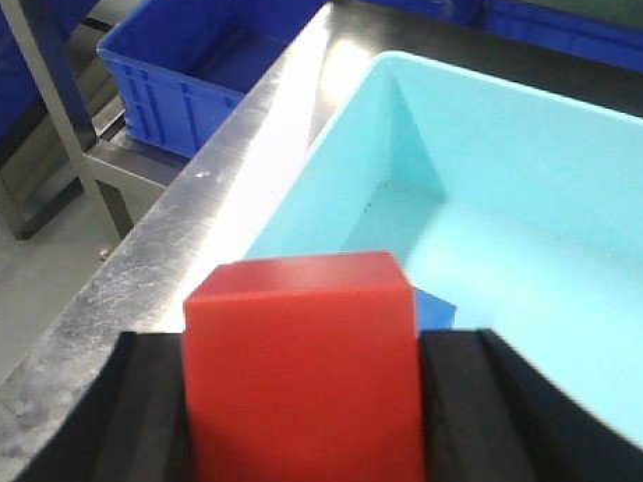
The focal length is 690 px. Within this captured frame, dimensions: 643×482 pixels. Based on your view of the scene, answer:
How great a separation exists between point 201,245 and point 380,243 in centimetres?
11.0

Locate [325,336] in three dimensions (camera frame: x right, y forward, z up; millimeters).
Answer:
(1, 98, -13)

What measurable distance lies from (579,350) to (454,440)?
325 millimetres

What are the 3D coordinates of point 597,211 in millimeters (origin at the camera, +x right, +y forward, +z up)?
(153, 389, 17)

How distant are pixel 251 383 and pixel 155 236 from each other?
345 mm

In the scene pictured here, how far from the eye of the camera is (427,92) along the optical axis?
38.1cm

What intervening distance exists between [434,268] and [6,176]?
1.121 meters

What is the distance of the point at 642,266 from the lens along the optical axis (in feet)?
1.348

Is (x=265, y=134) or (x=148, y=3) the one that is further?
(x=148, y=3)

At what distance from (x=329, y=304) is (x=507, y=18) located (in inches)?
37.89

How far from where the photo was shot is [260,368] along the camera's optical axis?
0.321 ft

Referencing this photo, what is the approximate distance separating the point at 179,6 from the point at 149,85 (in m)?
0.188

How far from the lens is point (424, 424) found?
102 mm

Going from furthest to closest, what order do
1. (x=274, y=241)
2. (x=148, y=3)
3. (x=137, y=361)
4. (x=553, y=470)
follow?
(x=148, y=3), (x=274, y=241), (x=137, y=361), (x=553, y=470)

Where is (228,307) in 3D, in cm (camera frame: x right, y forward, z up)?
(-1.3, 9.6, -0.9)

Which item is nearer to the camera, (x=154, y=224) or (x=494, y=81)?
(x=494, y=81)

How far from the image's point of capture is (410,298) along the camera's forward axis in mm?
102

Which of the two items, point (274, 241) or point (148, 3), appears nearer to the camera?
point (274, 241)

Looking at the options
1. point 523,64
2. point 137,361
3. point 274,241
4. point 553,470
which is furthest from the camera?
point 523,64

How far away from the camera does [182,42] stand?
1.059 m

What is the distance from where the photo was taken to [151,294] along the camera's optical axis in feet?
1.325

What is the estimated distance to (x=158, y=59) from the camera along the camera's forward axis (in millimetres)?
1025

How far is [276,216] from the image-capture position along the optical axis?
12.46 inches
